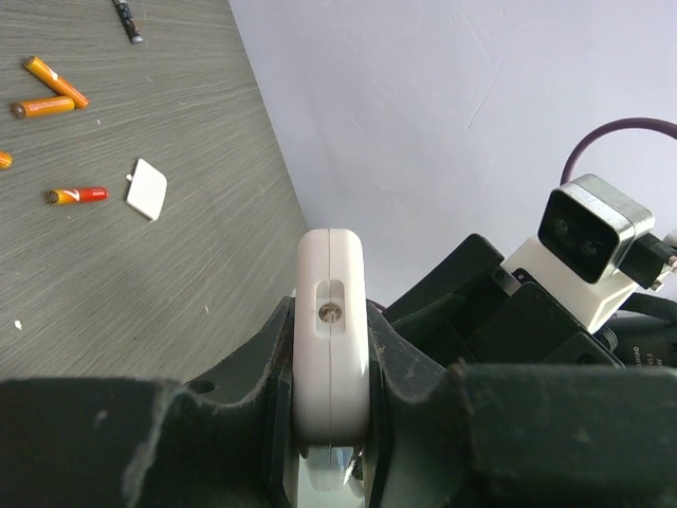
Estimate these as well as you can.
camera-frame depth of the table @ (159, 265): 36.5 cm
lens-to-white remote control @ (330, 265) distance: 10.1 cm
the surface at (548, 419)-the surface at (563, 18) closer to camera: the surface at (548, 419)
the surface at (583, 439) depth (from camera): 3.1 cm
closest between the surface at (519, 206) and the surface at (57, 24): the surface at (57, 24)
